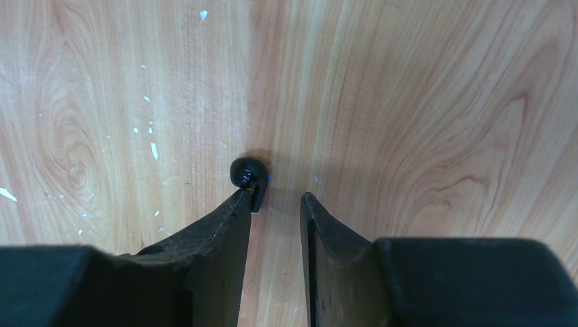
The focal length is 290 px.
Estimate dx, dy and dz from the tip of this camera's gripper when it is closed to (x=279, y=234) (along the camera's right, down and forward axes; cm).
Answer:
(0.2, 2.2, 1.3)

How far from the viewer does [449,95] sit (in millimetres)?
125

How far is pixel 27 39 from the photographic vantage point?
133 mm

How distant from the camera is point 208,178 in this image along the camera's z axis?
0.15 metres

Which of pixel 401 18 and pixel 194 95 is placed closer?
pixel 401 18

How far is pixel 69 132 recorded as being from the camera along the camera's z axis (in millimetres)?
150

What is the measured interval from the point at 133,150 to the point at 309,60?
0.328ft

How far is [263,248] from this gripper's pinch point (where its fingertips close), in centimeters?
3.7

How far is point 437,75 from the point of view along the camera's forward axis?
0.12m

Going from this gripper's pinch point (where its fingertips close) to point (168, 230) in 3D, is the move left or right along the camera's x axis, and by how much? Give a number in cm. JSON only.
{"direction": "left", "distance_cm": 6.2}

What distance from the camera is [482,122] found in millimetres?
128

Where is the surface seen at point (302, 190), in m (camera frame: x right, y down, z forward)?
(0.008, 0.015, 0.150)

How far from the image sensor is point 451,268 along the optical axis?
0.03m

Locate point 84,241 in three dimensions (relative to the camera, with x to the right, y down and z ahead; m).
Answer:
(-0.124, 0.049, 0.178)

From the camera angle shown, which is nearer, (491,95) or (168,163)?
(491,95)

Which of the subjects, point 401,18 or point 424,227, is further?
point 424,227

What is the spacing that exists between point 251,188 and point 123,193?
74mm

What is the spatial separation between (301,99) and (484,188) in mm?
98

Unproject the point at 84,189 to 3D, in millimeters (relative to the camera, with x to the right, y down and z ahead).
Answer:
(-114, 16, 163)

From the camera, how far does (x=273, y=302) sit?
0.18 metres

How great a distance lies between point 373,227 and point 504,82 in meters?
0.09

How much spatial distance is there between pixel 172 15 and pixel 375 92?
0.305 ft

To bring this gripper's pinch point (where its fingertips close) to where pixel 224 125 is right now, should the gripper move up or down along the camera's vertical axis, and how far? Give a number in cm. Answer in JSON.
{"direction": "up", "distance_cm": 3.6}

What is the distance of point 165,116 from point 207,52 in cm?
3.8

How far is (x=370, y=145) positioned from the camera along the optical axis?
5.40 inches
